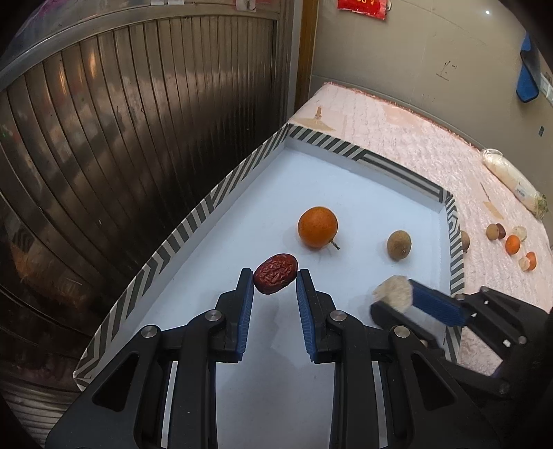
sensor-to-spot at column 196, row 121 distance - 12.3 inches
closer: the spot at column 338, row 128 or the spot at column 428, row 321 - the spot at column 428, row 321
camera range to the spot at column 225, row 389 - 4.2 inches
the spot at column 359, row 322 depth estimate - 2.9 inches
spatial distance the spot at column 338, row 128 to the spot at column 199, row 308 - 13.0 inches
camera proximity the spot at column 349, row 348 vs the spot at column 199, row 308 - the spot at column 349, row 348
